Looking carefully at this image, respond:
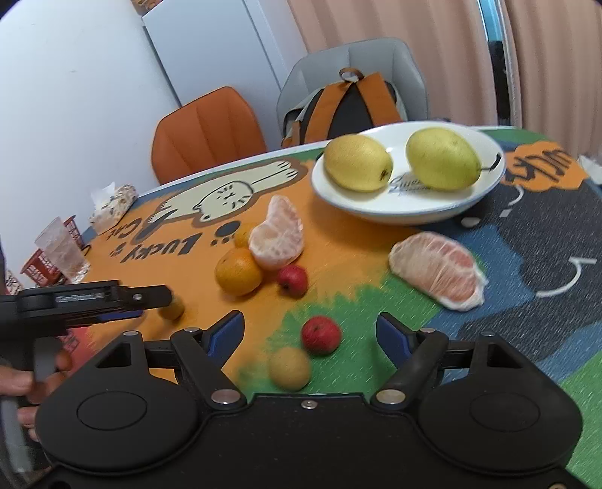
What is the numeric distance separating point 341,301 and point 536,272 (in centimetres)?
15.8

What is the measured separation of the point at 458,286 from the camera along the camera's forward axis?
0.547ft

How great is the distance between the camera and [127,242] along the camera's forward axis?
459 mm

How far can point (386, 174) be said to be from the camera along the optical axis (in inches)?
10.71

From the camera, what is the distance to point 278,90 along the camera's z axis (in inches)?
38.85

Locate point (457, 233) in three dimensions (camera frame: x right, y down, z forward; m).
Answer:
(0.129, -0.012, 0.220)

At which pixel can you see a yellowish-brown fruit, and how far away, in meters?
[289, 369], 0.158 meters

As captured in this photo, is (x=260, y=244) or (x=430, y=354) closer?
(x=430, y=354)

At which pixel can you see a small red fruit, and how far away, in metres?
(321, 334), 0.172 metres

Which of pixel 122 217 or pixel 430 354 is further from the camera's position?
pixel 122 217

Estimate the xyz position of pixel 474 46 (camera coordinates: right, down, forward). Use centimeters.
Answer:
(82.4, -100.5, 94.2)

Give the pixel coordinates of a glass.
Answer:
[62, 249]

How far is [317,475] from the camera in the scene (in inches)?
1.41

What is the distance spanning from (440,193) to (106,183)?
1044mm

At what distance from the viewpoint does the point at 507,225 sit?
0.205 meters

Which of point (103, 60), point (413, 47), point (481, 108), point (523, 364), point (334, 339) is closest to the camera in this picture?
point (523, 364)

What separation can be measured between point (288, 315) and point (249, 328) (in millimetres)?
35

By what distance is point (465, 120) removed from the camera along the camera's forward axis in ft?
4.052

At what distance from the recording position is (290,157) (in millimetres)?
471

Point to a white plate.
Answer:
(376, 210)

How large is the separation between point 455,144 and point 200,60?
116.5 centimetres
